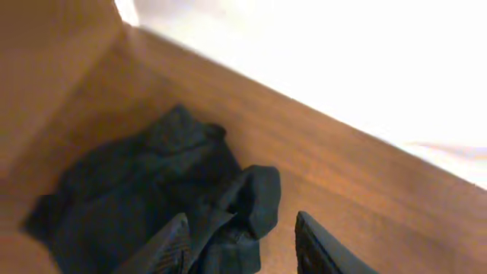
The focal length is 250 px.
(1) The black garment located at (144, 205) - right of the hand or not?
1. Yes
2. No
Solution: 2
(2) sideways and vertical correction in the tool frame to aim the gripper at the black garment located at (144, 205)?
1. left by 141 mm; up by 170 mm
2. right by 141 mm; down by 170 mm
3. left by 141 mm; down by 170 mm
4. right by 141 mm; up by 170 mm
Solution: 3
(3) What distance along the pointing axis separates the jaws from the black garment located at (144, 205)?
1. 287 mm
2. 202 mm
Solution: 2
